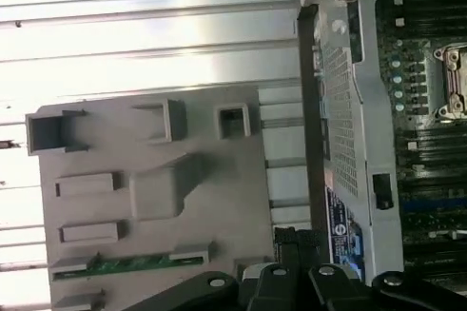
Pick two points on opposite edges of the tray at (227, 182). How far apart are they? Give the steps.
Actual size ≈ 21.6 cm
Opposite edges: (44, 216), (267, 187)
Size in pixels = sqrt((267 - 44)^2 + (216 - 187)^2) = 225 px
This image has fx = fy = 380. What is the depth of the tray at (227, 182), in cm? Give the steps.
Depth = focal length * actual size / size in pixels = 380 * 21.6 / 225 = 36.5 cm
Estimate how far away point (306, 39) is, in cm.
35.8
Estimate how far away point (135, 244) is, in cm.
35.9
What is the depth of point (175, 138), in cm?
33.9
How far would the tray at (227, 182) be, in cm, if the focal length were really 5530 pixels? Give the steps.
Depth = focal length * actual size / size in pixels = 5530 * 21.6 / 225 = 530.9 cm
